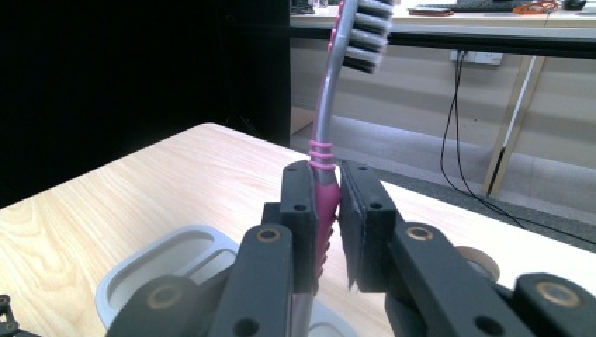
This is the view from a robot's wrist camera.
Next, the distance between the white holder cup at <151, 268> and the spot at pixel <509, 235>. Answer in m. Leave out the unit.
0.355
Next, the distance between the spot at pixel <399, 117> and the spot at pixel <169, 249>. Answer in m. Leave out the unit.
1.467
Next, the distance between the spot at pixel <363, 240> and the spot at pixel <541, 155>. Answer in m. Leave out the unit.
1.487
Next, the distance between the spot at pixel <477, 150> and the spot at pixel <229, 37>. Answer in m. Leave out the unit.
1.208
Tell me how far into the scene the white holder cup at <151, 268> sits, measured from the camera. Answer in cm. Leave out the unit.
19.6
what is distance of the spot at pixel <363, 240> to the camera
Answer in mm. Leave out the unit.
77
